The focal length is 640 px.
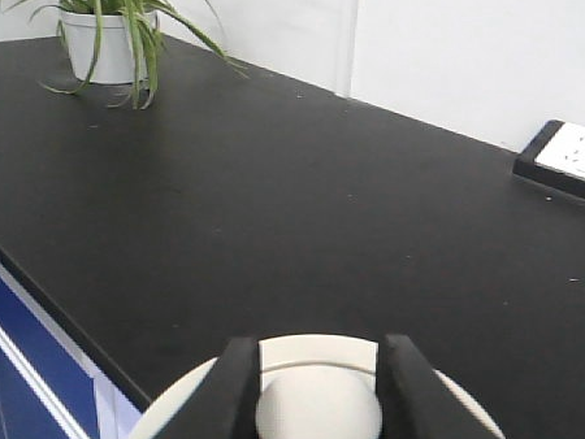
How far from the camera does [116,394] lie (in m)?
0.535

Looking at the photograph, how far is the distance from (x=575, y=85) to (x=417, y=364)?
36.84 inches

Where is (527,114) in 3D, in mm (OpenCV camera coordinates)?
(367, -164, 993)

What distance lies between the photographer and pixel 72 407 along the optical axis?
76.0 cm

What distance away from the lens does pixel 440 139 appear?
106.2 centimetres

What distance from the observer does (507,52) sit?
99.0 centimetres

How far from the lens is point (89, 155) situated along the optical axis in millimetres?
926

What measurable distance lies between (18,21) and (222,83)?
0.558 m

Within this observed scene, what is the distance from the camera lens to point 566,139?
91.1 centimetres

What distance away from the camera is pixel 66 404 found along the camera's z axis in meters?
0.770

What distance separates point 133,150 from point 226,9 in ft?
2.127

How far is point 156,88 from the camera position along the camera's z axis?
1.235m

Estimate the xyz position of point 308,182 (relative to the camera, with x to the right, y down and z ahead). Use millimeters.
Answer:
(23, -51, 879)

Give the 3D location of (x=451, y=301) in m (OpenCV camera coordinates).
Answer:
(0.158, 0.082, 0.631)

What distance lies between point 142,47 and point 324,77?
362mm

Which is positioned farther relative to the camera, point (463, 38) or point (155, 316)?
point (463, 38)

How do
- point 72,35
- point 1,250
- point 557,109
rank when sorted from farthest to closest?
point 72,35
point 557,109
point 1,250

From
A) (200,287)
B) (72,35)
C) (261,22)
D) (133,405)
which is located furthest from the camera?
(261,22)

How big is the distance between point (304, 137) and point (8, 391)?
0.597m

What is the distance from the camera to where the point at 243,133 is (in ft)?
3.416

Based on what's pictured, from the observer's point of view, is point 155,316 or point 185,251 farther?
point 185,251

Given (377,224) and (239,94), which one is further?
(239,94)

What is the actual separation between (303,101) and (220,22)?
41.4cm
